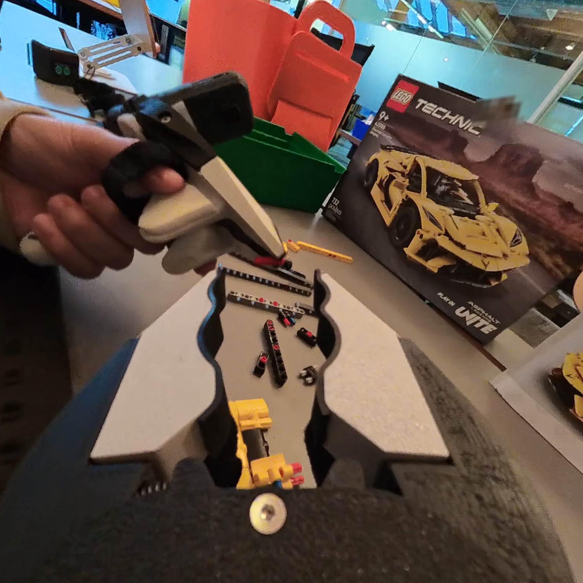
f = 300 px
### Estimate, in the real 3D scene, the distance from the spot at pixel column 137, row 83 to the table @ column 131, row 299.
Straight line: 978 mm.

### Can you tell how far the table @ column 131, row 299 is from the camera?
Its depth is about 256 mm.

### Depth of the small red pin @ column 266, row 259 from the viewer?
It's about 165 mm away.

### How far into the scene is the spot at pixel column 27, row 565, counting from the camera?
It's roughly 42 mm from the lens.

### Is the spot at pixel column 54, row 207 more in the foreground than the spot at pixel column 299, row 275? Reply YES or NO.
YES

